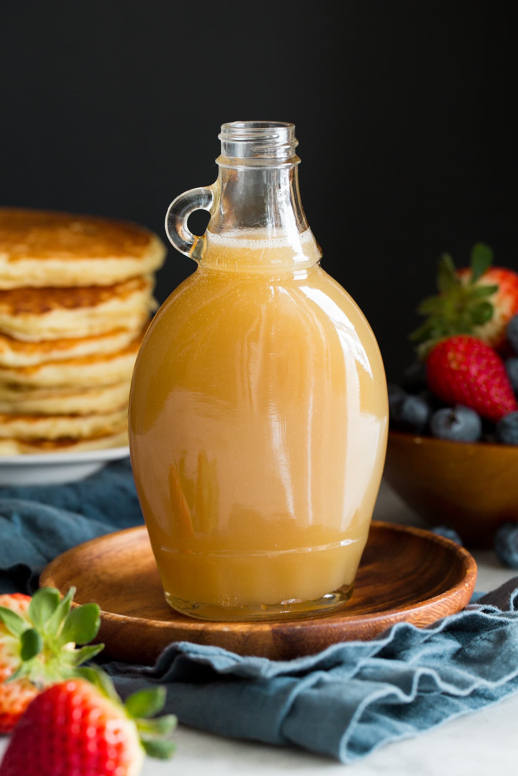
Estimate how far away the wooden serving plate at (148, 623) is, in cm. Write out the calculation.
Edge pixels: (38, 580), (478, 572)
True span ≈ 16.0 cm
Span in pixels = sqrt((478 - 38)^2 + (580 - 572)^2) = 440 px
Focal length ≈ 1880 px
Depth = focal length * true span / span in pixels = 1880 * 16.0 / 440 = 68.4 cm
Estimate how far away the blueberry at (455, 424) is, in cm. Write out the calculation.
Edge pixels: (429, 424), (482, 424)
True span ≈ 2.2 cm
Span in pixels = 482 - 429 = 53 px
Depth = focal length * true span / span in pixels = 1880 * 2.2 / 53 = 78.0 cm
